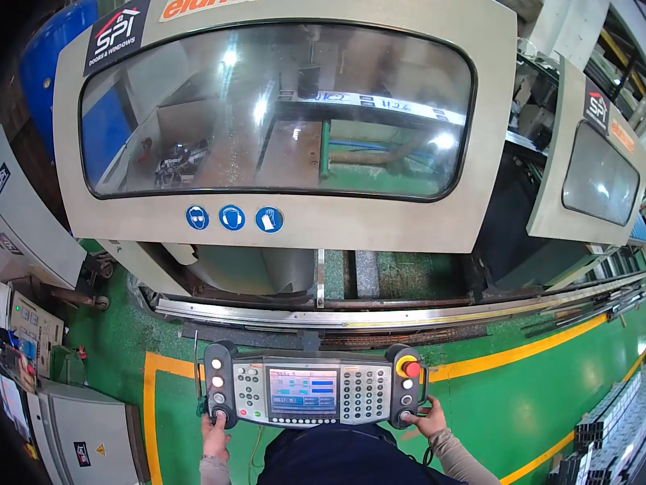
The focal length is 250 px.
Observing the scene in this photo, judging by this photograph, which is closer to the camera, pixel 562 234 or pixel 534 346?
pixel 562 234

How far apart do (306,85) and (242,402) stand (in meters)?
0.88

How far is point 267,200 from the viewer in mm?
379

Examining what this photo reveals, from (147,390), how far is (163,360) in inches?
11.70

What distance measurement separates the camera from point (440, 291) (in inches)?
68.34

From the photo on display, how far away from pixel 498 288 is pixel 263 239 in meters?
1.24

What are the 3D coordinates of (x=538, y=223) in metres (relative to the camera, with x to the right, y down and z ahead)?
(0.565, -0.052, 0.473)

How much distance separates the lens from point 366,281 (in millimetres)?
1528

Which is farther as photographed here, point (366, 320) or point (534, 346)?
point (534, 346)

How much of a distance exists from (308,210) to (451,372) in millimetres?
1602

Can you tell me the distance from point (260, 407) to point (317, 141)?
0.69 meters

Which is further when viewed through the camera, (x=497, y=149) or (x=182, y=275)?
(x=182, y=275)

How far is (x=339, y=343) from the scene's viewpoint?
1.26 m

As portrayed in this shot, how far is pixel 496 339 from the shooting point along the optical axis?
1456 mm

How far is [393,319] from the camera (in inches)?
41.62

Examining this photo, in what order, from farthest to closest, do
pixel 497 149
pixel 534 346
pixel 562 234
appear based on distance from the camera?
pixel 534 346
pixel 562 234
pixel 497 149

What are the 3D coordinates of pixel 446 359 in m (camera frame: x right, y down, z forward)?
(0.816, 0.797, 1.396)

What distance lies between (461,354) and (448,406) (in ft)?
1.27

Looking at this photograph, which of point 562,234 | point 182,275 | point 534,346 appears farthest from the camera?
point 534,346

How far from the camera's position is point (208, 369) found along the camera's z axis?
0.50m

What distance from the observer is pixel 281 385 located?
20.30 inches

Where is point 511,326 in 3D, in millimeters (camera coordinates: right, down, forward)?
(1541, 705, 1532)

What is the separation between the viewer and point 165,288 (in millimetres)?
924
